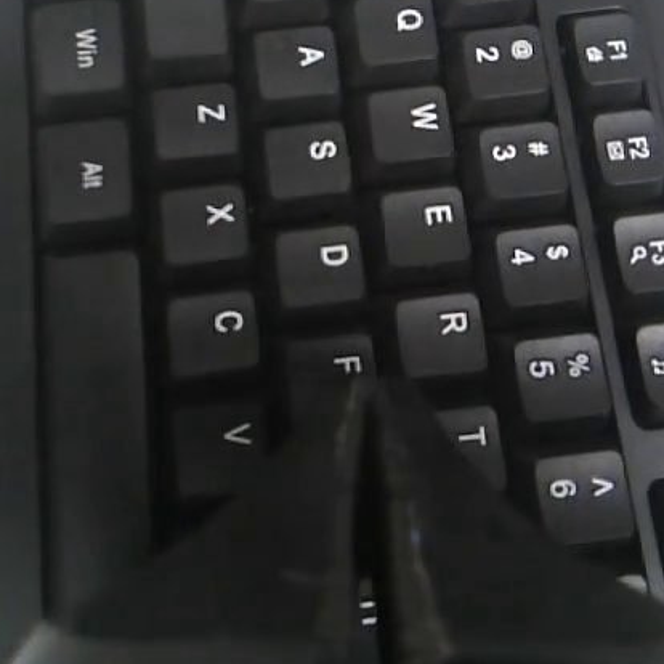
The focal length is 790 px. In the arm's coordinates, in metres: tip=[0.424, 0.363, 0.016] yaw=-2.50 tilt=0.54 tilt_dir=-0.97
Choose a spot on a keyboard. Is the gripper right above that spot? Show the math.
Keyboard: at (265, 140)
Spot straight below the gripper: (365, 469)
Offset right in the image ≈ -0.018 m
Offset up in the image ≈ 0.056 m
Image right, in the arm's axes = (cos(yaw), sin(yaw)) = (cos(-2.50), sin(-2.50)) = (-0.801, -0.598)
Image up, in the arm's axes = (-sin(yaw), cos(yaw)) = (0.598, -0.801)
Move = offset right × image right + offset up × image up = -0.018 × (-0.801, -0.598) + 0.056 × (0.598, -0.801) = (0.048, -0.034) m
Target = tip + move = (0.424, 0.363) + (0.048, -0.034) = (0.472, 0.329) m
Distance to move = √(0.048² + (-0.034)²) = 0.059 m
Lined up (within 0.02 m)? 0.059 ≥ 0.02, so no
